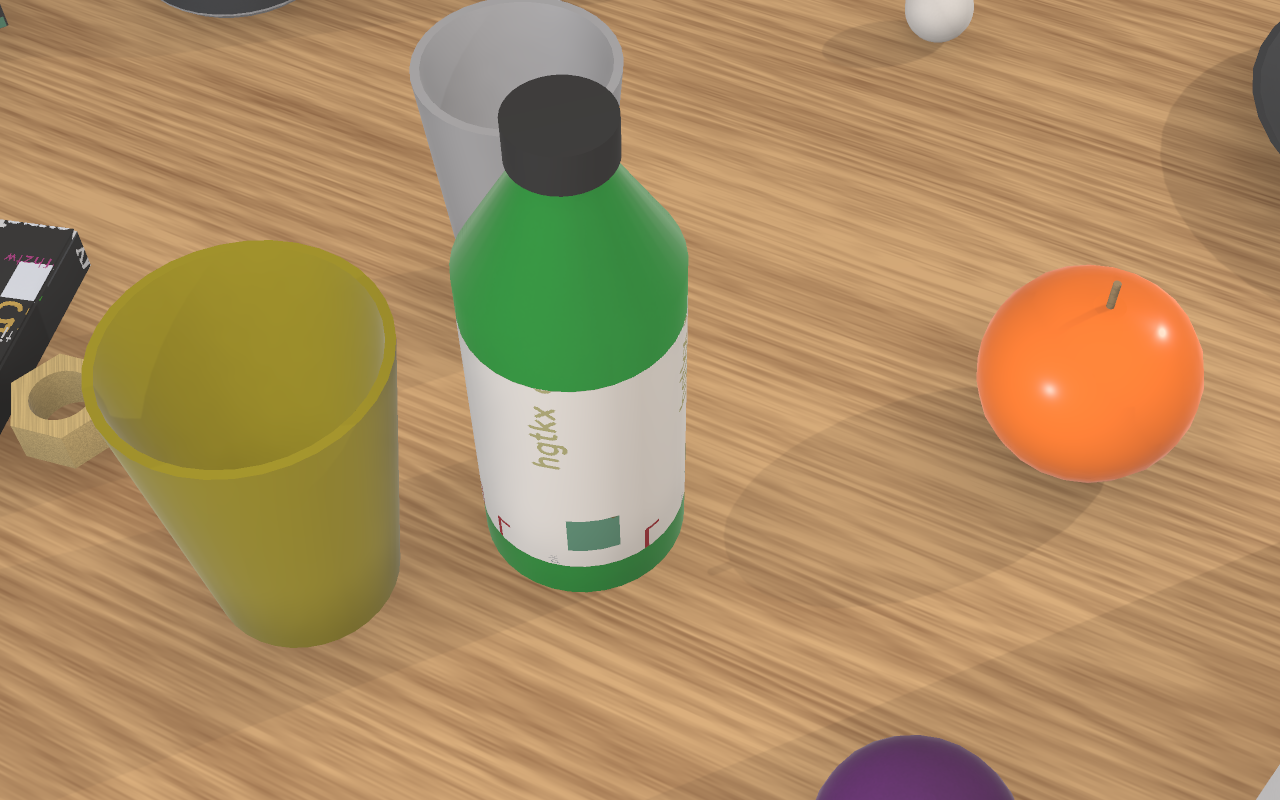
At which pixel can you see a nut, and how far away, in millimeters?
(42, 402), 547 millimeters

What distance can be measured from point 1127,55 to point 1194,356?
0.213 meters

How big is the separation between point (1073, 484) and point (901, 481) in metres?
0.056

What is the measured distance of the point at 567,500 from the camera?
18.43 inches

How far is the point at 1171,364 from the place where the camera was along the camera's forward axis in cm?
48.8

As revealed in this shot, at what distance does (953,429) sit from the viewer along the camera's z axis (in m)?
0.545

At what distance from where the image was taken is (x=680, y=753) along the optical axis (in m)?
0.473

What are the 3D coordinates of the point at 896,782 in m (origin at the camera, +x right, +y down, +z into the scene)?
(0.065, 0.096, 0.408)

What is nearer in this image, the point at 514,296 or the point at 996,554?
the point at 514,296

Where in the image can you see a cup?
(255, 397)

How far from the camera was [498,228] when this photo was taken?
412 mm

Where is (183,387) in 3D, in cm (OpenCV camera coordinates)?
(-13.4, -0.4, 47.4)

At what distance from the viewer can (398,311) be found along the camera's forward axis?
1.907 feet

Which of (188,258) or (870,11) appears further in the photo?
(870,11)

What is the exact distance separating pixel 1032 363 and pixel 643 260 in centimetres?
14.4

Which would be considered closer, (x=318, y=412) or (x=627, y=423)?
(x=627, y=423)

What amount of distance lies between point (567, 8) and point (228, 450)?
0.577 ft

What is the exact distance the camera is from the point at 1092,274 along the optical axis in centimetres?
50.4

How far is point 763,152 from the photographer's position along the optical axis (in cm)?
63.0
